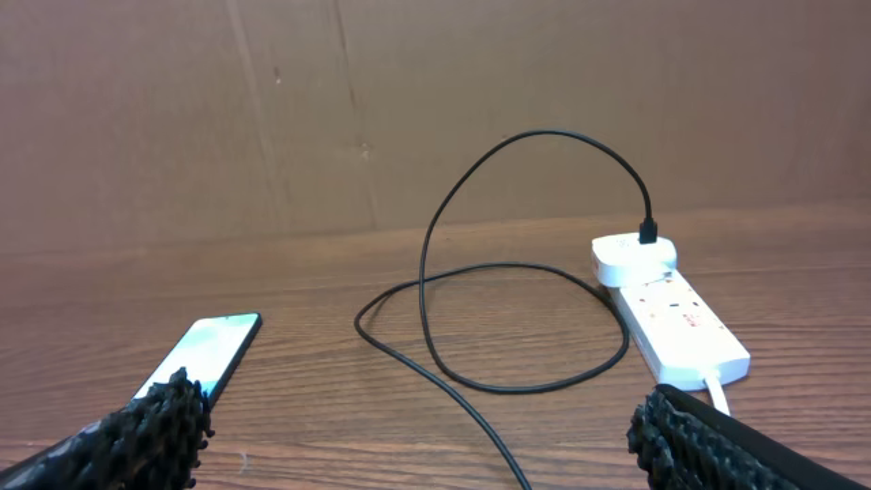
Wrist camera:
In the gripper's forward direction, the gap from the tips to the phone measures 0.259 m.
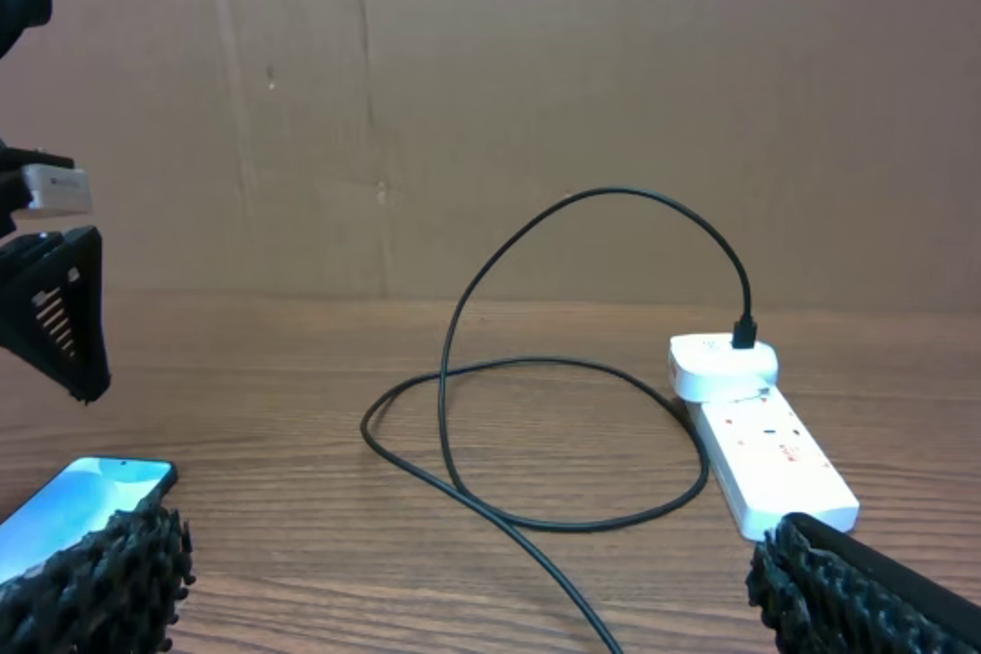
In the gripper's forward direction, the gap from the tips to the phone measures 0.215 m.
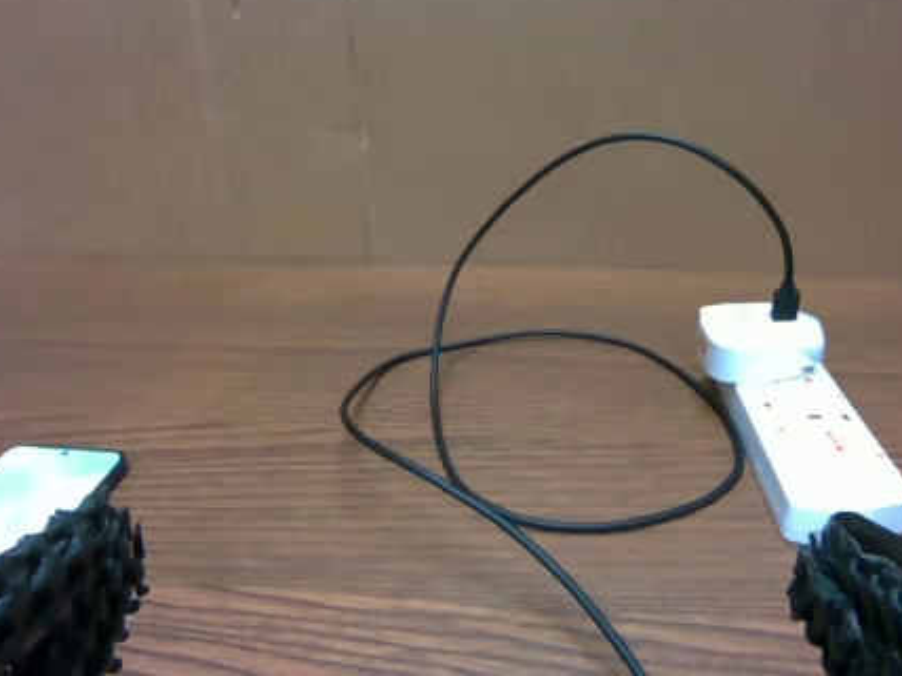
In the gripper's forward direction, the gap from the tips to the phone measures 0.215 m.
